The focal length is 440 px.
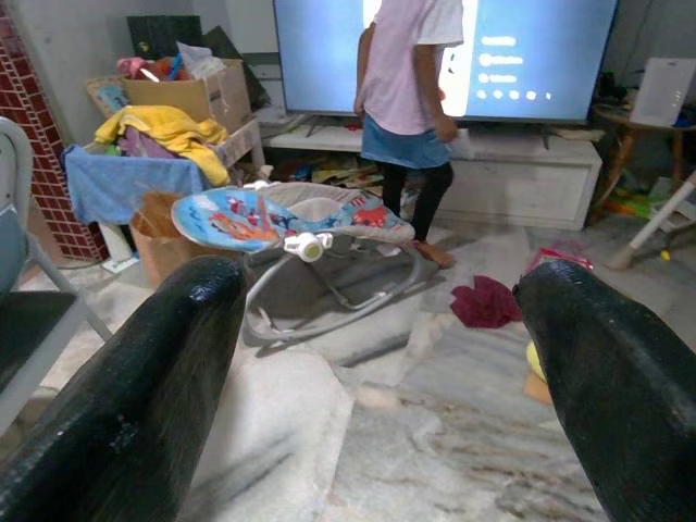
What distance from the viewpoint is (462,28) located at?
3.629 ft

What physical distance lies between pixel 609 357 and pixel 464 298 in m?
1.291

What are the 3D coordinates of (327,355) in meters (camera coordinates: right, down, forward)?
(-0.056, 0.258, 1.166)

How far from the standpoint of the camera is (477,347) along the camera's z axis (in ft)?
3.809

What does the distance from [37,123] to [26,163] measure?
2.570ft

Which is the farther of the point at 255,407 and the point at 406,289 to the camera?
the point at 406,289

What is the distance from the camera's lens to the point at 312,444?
96.1cm

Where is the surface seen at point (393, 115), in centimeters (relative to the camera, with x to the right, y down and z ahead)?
(12.2, -39.3, 122.2)

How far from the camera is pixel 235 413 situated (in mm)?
1033

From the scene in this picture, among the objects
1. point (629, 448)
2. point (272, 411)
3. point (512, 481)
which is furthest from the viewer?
point (272, 411)

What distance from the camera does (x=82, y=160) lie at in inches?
54.08

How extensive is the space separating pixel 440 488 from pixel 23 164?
94.6 centimetres

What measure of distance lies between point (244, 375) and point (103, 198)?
79.7 centimetres

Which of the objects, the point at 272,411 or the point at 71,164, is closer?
the point at 272,411

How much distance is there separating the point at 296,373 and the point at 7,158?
74.5 centimetres

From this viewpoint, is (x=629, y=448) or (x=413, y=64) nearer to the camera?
(x=629, y=448)

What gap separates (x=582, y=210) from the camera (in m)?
1.569

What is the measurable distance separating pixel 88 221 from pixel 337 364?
3.335ft

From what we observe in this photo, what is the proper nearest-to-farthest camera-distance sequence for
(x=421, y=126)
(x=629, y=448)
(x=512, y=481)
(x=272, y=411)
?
1. (x=629, y=448)
2. (x=512, y=481)
3. (x=272, y=411)
4. (x=421, y=126)

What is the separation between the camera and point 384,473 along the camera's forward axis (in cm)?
90.1

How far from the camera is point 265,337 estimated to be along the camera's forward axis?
1132 millimetres

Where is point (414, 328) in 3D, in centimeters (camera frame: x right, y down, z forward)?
(18.3, 19.9, 122.9)

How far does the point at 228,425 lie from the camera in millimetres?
1006
